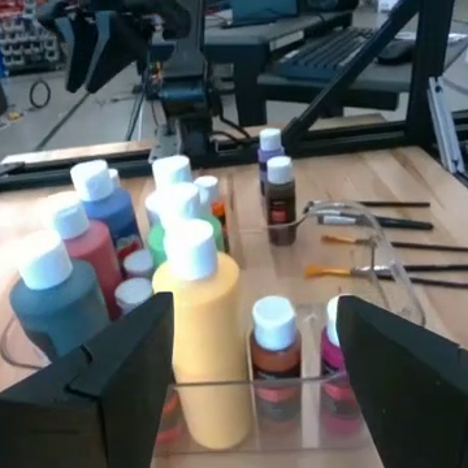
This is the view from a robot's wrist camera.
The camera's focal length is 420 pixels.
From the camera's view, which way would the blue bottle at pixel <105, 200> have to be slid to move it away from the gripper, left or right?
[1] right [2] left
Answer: [2] left
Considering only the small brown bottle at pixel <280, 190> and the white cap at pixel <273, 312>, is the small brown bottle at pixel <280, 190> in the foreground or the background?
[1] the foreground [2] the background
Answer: [2] the background
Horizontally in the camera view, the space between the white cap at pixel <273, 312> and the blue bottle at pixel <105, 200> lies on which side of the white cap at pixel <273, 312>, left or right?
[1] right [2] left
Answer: [2] left
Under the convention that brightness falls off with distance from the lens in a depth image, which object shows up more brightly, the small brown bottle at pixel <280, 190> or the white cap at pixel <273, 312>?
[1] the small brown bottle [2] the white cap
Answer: [2] the white cap
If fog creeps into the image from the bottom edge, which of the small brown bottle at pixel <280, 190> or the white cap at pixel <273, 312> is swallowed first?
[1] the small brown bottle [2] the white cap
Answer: [2] the white cap
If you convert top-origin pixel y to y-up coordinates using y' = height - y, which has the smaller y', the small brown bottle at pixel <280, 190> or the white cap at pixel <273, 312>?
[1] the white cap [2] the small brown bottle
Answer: [1] the white cap
